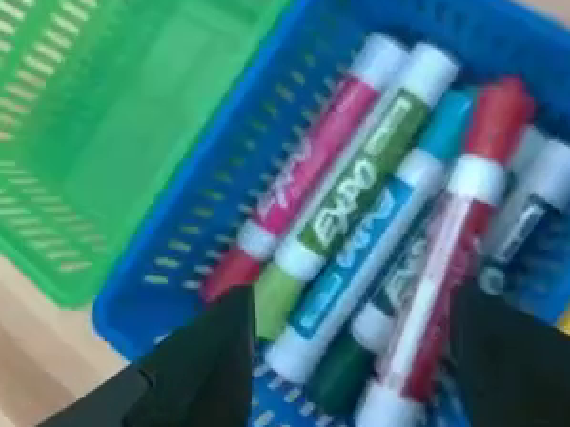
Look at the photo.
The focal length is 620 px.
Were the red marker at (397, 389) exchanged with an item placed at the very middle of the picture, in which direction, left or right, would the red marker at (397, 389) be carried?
left
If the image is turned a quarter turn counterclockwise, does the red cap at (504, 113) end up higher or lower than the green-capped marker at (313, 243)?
higher
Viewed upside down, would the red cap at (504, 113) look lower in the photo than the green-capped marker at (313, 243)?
yes
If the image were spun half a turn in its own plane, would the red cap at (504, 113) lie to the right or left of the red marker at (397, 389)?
left
